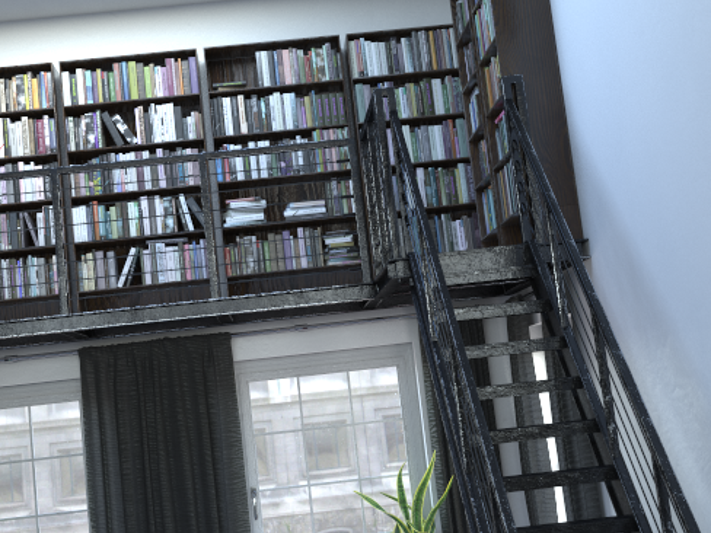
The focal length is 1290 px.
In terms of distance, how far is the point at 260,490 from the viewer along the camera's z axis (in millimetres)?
8119

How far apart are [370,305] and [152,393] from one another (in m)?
1.45

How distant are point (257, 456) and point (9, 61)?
2973mm

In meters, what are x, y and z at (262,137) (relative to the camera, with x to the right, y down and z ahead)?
(-0.58, -0.81, 8.06)

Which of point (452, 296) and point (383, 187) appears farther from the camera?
point (452, 296)

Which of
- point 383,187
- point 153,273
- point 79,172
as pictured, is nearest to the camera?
point 383,187

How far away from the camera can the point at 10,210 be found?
800 centimetres

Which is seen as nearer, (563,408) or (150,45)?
(563,408)

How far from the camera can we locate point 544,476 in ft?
16.3

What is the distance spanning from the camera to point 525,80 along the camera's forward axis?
6.29 meters

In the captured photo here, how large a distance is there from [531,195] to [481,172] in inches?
58.3

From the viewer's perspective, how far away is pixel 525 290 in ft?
25.6

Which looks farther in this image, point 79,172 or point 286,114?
point 286,114

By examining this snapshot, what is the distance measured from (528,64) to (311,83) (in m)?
2.04

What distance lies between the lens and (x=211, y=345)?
7.97 meters

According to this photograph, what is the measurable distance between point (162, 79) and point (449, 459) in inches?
115

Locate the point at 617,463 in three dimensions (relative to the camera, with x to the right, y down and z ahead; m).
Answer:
(0.98, 0.74, 4.95)

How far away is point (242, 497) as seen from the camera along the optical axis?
790cm

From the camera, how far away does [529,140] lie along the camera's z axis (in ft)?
19.4

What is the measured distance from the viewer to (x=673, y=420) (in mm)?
5153

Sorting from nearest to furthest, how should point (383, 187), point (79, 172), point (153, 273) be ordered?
point (383, 187) → point (79, 172) → point (153, 273)

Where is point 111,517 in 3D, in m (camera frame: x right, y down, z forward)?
(-1.46, 1.50, 7.79)

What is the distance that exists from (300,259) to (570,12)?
2585 millimetres
